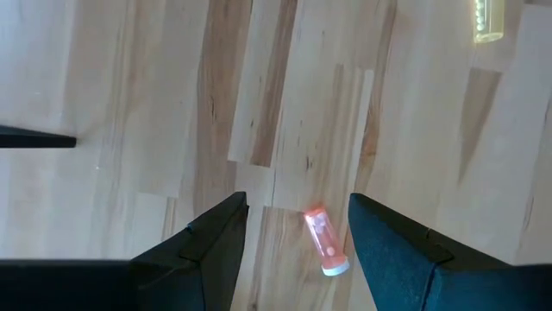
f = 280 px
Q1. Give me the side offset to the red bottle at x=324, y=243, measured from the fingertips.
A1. The lateral move that lines the hand up with the red bottle at x=324, y=243 is 3.8 cm right.

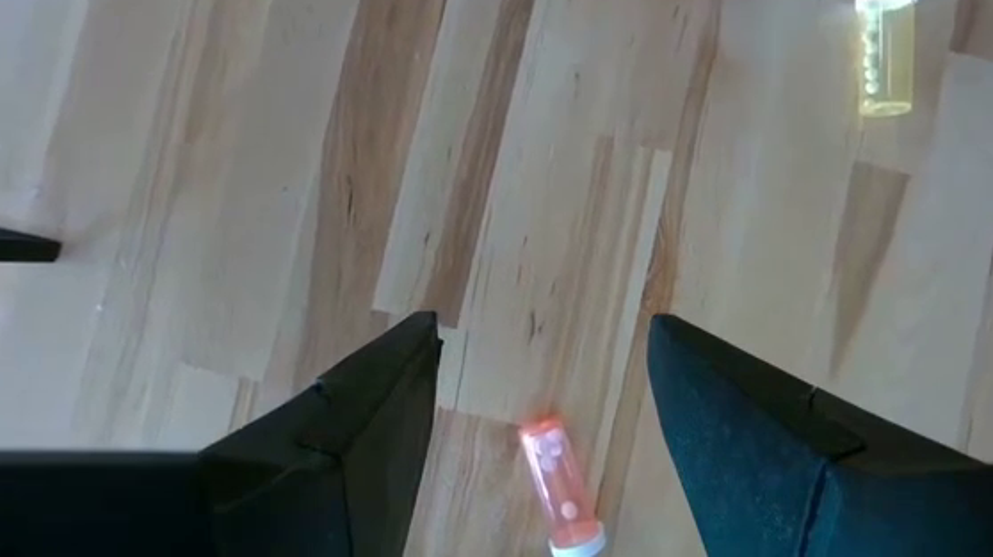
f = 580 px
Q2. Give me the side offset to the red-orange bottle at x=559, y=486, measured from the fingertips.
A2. The lateral move that lines the hand up with the red-orange bottle at x=559, y=486 is 1.8 cm right.

